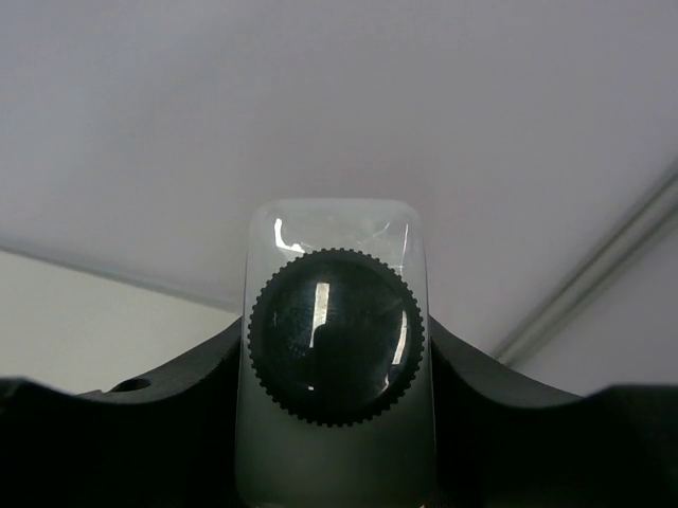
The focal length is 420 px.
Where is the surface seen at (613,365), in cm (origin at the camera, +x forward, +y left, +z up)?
(42.7, -28.2, -11.4)

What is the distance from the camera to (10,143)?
453 mm

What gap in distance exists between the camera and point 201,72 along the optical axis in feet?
1.273

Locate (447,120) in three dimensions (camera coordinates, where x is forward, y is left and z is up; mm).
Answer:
(409, -103, 135)

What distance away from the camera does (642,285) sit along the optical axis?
398mm

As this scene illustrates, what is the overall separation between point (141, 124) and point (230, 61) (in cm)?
12.5

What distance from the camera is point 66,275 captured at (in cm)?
59.6

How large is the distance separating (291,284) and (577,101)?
1.332ft

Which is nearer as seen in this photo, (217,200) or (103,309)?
(217,200)

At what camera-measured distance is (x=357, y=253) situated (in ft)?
0.309

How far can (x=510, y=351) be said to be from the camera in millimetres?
607

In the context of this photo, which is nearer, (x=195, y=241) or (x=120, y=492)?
(x=120, y=492)

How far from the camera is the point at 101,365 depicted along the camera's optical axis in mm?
521

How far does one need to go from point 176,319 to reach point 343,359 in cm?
56.5

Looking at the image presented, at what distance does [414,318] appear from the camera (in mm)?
91

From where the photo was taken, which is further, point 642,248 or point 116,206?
point 116,206

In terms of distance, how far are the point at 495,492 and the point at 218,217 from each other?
0.497m

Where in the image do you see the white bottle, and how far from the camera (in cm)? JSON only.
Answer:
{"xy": [335, 349], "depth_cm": 8.5}
